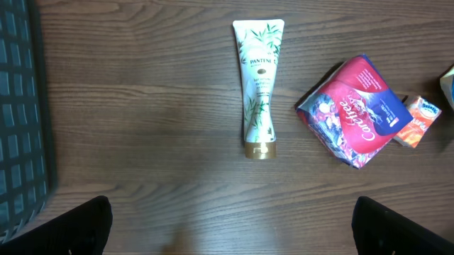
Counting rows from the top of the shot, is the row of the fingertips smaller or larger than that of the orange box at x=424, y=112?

larger

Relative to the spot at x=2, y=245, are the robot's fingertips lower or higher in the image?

higher

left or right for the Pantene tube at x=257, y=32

right

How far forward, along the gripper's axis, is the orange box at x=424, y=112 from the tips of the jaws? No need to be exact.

~11 in

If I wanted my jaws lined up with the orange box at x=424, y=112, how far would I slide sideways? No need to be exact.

right by 12 in

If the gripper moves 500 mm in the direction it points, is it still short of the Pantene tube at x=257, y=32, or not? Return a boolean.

false

